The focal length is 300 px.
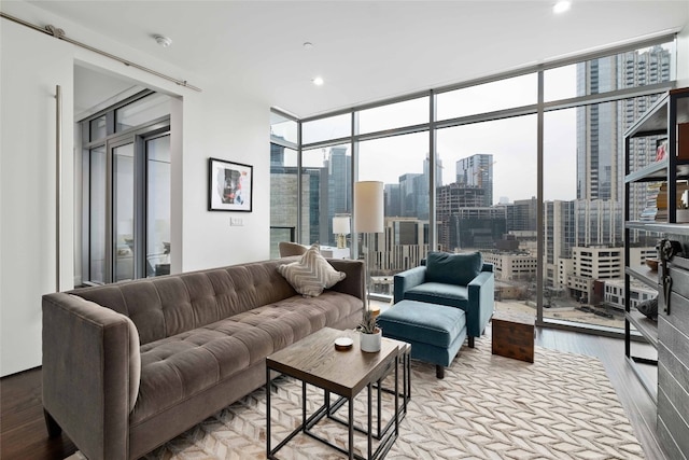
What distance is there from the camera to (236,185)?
13.2 ft

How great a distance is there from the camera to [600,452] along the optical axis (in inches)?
59.2

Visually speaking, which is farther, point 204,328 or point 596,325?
point 596,325

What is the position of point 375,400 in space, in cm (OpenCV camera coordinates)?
(19, 108, 193)

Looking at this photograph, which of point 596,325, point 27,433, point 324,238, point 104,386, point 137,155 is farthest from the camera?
point 324,238

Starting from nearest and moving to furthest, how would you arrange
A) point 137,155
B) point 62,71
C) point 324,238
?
1. point 62,71
2. point 137,155
3. point 324,238

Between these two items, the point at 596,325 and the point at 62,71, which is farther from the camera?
the point at 596,325

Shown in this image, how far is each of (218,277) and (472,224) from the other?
2979 millimetres

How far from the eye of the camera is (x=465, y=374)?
7.45 feet

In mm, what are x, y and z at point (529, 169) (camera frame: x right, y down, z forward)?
(2078, -679, 3422)

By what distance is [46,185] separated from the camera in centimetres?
245

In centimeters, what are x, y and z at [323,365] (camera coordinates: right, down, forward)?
(-10, 63, 142)

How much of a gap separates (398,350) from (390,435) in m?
0.42

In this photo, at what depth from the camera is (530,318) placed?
267 centimetres

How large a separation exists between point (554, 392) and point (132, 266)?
4666 mm

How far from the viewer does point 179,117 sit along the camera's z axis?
11.2ft

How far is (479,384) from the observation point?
2133mm

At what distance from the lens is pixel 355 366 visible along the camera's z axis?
141 cm

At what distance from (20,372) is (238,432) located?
2.02 meters

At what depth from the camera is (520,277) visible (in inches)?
138

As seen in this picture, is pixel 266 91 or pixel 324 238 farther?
pixel 324 238

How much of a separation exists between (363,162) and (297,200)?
134 centimetres

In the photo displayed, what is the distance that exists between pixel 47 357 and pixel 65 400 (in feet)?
0.93
